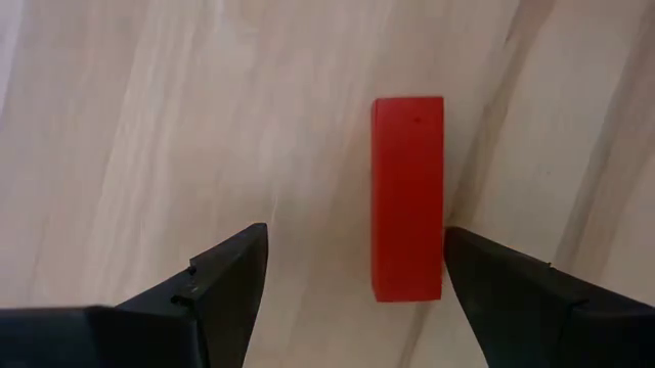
I need the width of the rectangular red block at (407, 118).
~2.5 cm
I want to know how far the rectangular red block at (407, 118) is from the camera.
~11.8 cm
Guess the length of the rectangular red block at (407, 118).
~7.3 cm
